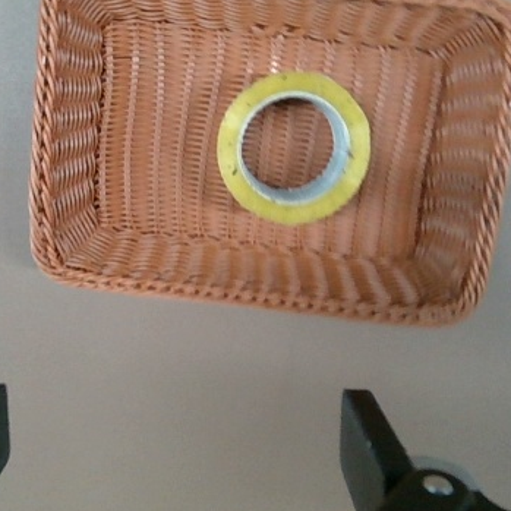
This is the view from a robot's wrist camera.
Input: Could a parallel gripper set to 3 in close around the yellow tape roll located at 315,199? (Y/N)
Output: N
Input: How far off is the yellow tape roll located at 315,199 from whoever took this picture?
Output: About 0.426 m
